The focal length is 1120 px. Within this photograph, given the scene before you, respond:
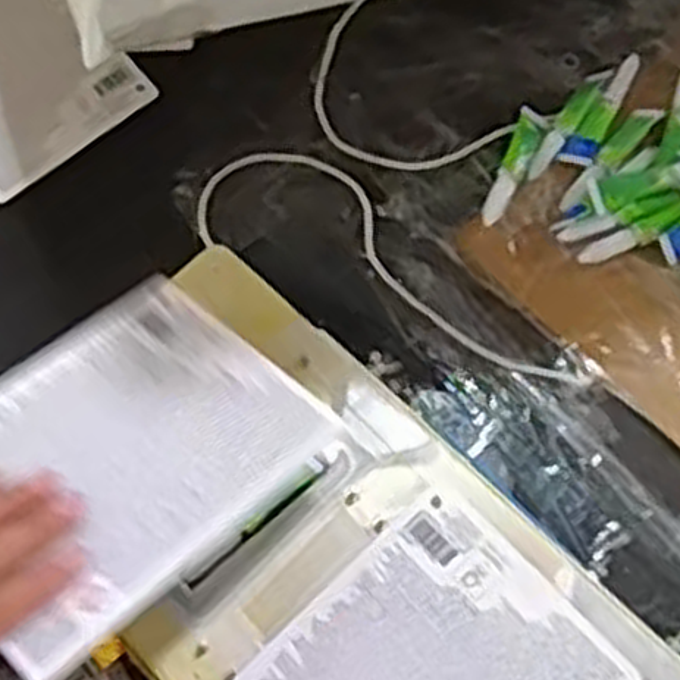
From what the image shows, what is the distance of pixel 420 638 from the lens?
20.06 inches

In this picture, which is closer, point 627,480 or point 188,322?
point 188,322

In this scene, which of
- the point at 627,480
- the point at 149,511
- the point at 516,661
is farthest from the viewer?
the point at 627,480

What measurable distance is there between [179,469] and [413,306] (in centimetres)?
19.8

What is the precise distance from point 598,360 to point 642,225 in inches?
3.09

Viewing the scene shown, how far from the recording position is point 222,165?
0.629 m

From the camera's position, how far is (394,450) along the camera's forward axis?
1.782 ft

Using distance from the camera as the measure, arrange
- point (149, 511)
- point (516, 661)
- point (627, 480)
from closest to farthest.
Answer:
point (149, 511)
point (516, 661)
point (627, 480)

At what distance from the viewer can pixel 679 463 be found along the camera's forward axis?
1.970ft

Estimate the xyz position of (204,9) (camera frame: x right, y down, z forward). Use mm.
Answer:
(-63, -156, 512)

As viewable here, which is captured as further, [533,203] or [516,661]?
[533,203]

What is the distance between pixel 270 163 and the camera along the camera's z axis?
635 millimetres

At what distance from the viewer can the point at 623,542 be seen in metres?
0.586

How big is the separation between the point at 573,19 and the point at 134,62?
0.887 feet

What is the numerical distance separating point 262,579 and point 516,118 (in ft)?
1.014

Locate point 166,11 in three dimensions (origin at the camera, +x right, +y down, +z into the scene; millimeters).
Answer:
(-79, -152, 501)

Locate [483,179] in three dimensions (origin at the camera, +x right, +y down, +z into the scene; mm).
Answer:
(80, -92, 648)

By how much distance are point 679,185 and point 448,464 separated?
216 mm

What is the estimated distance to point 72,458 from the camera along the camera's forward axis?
46.1 cm

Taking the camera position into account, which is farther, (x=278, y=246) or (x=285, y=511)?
(x=278, y=246)

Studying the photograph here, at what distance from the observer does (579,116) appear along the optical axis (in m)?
0.653

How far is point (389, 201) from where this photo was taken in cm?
63.6

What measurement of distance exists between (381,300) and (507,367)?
0.074 meters
